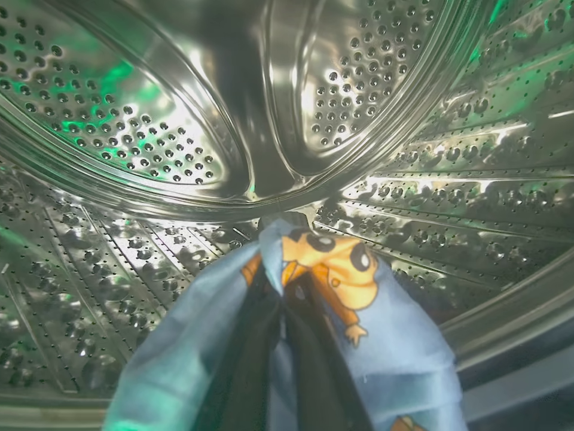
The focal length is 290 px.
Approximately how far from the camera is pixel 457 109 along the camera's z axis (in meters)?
0.255

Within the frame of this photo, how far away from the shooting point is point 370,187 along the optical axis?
30.7 centimetres

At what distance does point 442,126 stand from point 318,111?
0.118m

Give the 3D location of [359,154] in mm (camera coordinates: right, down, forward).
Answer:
(79, -67, 322)

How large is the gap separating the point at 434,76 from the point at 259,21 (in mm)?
167

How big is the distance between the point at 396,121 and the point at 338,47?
0.092 m

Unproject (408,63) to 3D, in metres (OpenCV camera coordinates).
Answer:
(0.115, -0.145, 0.272)

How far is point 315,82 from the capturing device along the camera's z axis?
10.96 inches

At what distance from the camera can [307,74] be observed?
269 mm

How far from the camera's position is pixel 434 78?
26.6cm

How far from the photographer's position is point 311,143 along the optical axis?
319mm

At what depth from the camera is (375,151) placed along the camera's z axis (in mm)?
312

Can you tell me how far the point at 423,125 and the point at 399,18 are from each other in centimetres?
9.9

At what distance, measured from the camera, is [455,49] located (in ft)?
0.810

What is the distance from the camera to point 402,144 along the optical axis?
0.295 meters

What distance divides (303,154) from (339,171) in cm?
4.6

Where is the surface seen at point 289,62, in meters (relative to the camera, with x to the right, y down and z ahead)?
(0.002, -0.134, 0.252)
